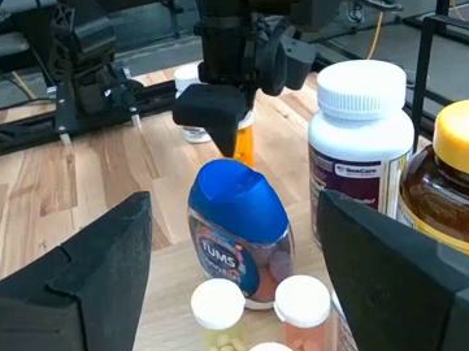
(1) In the wrist cam view, is the blue-capped bottle at pixel (238, 220) up or down from where the gripper points, and by how much (cm)?
Solution: 7 down
(2) Where does the white cap at pixel (363, 85) sit laterally compared with the fingertips (cm)?
Solution: 8 right
(3) Say how far the tool tip is from the white bottle at pixel (359, 126). [cm]
Solution: 16
(4) Estimate depth: the white cap at pixel (363, 85). [cm]
Solution: 24
